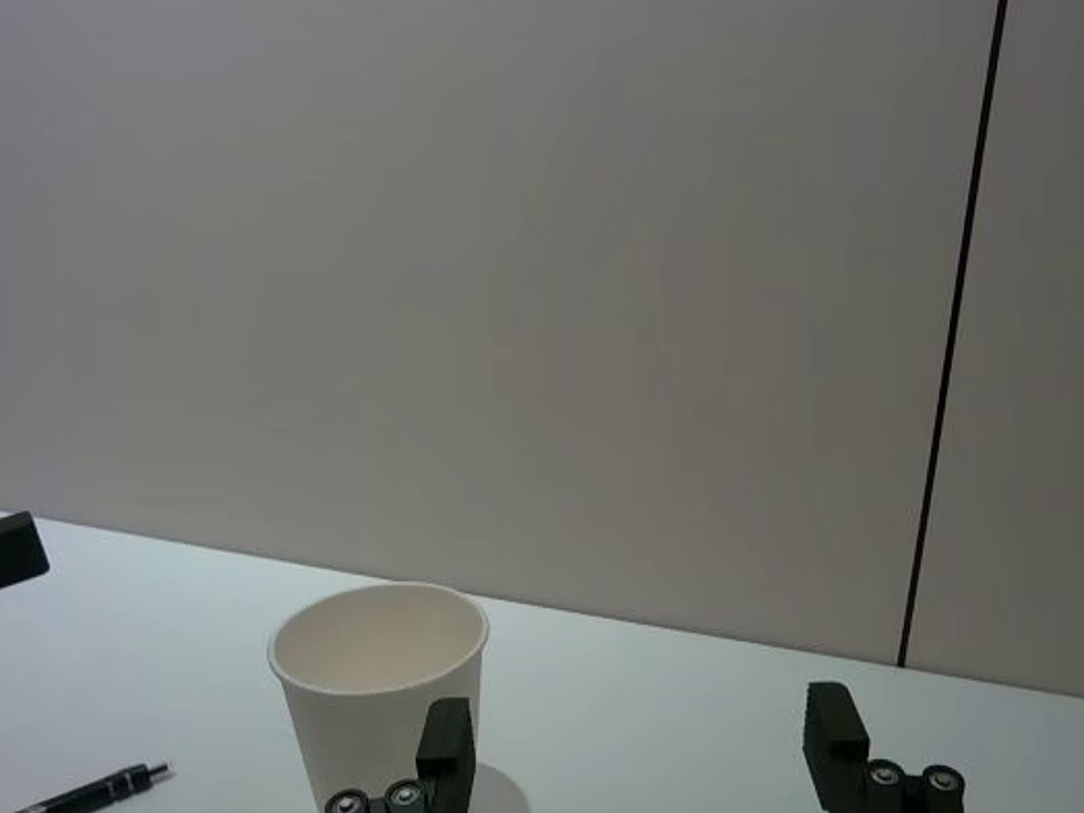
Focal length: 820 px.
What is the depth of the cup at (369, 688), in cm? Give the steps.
True size ≈ 7.7 cm
Opposite edges: (291, 715), (483, 651)
Apparent size = √((483 - 291)² + (715 - 651)²) = 202 px
Depth = focal length × true size / apparent size = 820 × 7.7 / 202 = 31.3 cm
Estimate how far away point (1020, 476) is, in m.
0.478
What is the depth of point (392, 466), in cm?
60.4
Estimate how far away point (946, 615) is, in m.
0.522
